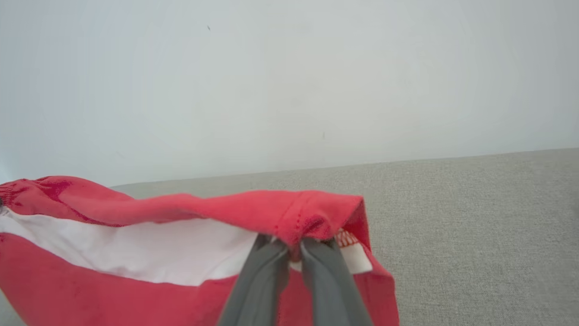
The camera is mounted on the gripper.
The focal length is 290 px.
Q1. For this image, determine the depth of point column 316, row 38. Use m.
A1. 0.558

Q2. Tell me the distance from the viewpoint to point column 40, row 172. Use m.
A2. 0.917

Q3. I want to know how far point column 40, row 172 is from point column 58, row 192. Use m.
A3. 0.888

